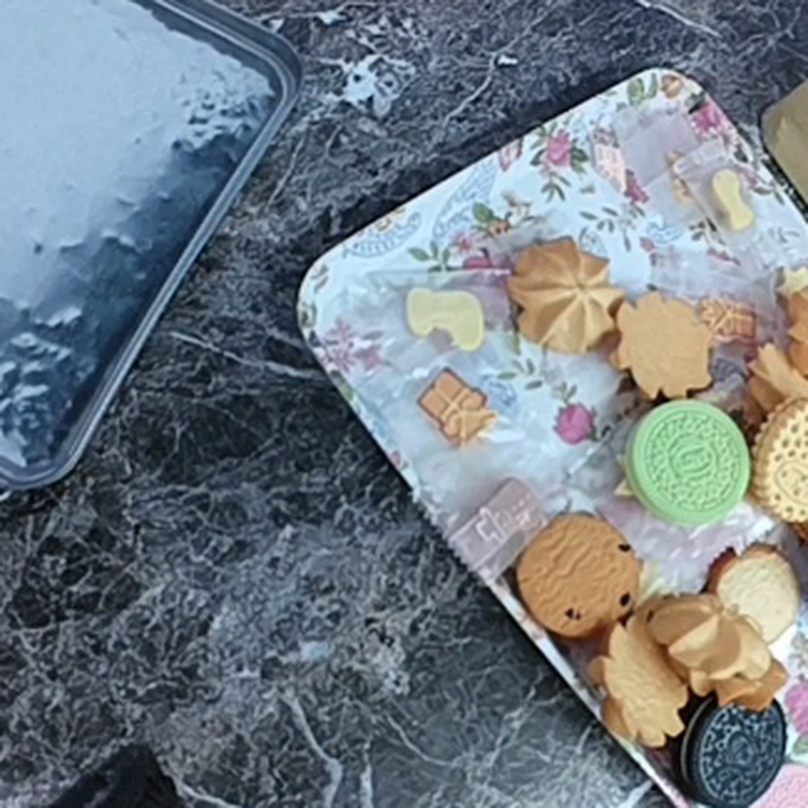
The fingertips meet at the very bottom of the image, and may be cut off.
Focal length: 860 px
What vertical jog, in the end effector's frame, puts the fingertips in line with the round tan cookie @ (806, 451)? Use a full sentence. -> In the end effector's frame, the vertical correction needed to align with the round tan cookie @ (806, 451) is 66mm down.
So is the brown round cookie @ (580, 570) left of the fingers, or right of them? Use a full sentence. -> Relative to the end effector, the brown round cookie @ (580, 570) falls on the right.
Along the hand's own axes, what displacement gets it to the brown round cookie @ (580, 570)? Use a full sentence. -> The TCP reaches the brown round cookie @ (580, 570) after a tool-frame translation of 21mm right, 89mm down and 154mm forward.
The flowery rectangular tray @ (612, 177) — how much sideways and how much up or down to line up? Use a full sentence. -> The sideways and vertical offset from the gripper's axis to the flowery rectangular tray @ (612, 177) is 39mm right and 11mm up.
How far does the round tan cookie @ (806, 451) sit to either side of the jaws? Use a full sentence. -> Measured sideways from the fingers, the position of the round tan cookie @ (806, 451) is 104mm right.
